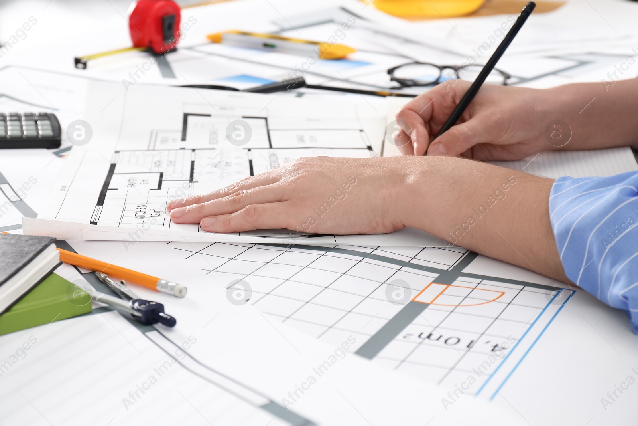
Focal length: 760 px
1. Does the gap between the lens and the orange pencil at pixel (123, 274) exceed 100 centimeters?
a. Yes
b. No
b.
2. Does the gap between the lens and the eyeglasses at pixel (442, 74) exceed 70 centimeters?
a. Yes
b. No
a.
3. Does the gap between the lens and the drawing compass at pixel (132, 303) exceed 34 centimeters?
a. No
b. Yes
b.
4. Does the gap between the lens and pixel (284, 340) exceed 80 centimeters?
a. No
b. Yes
a.
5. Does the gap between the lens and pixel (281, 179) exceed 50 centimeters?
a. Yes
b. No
a.
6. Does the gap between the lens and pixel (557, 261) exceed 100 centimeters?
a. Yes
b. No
b.
